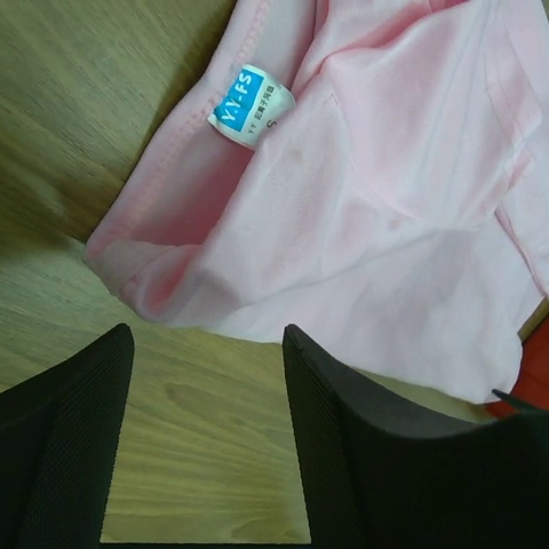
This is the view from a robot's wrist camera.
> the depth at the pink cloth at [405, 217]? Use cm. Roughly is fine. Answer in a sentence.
The camera is separated from the pink cloth by 24 centimeters.
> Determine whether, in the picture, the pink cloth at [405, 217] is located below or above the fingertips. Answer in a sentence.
In the picture, the pink cloth at [405, 217] is above the fingertips.
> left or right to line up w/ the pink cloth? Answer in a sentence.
To line up with the pink cloth, the gripper must shift right.
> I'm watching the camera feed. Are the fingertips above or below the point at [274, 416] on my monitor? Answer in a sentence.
The fingertips appear above the point at [274, 416] in the picture.
